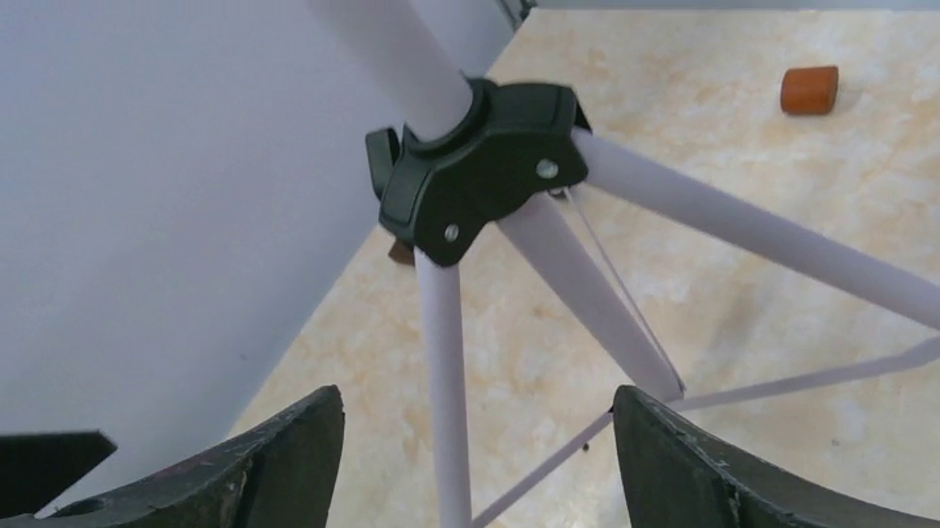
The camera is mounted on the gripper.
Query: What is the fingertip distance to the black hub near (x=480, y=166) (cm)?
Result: about 6.1 cm
